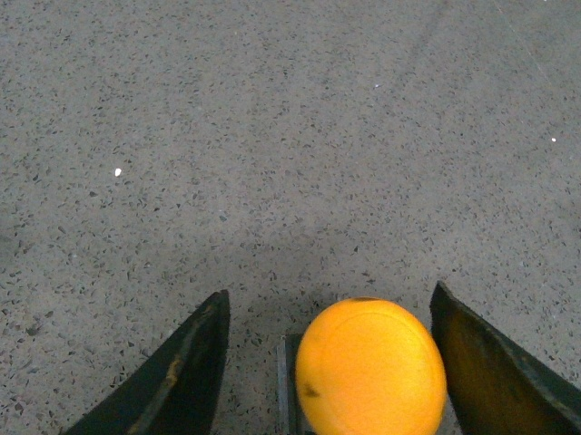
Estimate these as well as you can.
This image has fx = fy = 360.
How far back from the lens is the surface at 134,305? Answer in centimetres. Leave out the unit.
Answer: 15.2
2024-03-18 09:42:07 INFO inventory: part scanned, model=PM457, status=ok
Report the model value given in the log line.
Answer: The model value is PM457.
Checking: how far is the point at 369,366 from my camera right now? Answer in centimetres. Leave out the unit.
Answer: 8.1
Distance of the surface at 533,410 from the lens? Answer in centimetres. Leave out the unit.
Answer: 6.3
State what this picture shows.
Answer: A rounded orange object sits near two dark gripper fingers, above a speckled grey surface.
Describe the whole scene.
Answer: A speckled grey surface with a few small white specks fills most of the view. At the bottom, a bright orange rounded object sits between two dark, blurry gripper fingers, with a dark, straight-edged item partly visible behind it.
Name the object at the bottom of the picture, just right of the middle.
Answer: It is a smooth, rounded orange object that looks like a ball.
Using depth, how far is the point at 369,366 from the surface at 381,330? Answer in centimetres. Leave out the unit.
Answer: 0.9
